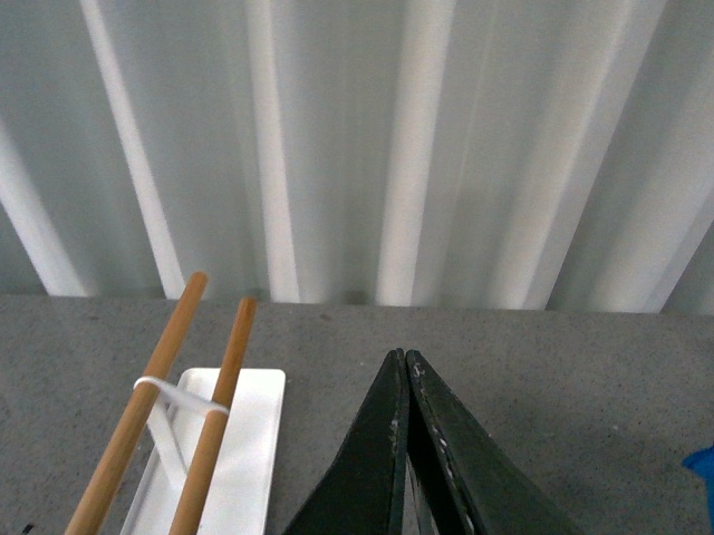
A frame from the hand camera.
pixel of the desktop:
<558, 390>
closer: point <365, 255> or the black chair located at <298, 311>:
Can't see any black chair
